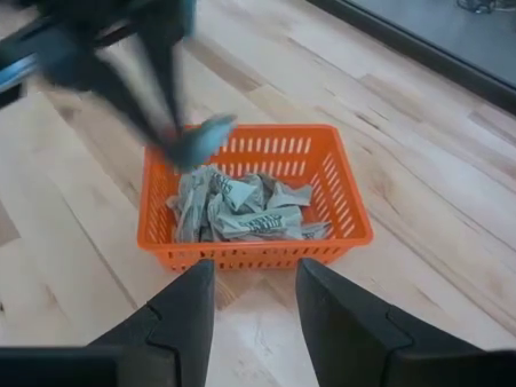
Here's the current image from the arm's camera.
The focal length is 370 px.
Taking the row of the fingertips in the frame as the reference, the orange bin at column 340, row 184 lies above it.
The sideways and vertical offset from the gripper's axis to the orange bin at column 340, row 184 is 3.2 in to the right and 1.0 in down.
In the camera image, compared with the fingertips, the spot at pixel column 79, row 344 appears lower.
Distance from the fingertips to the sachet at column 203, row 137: 4.1 in.
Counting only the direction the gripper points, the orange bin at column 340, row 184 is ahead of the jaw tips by 7.0 in.
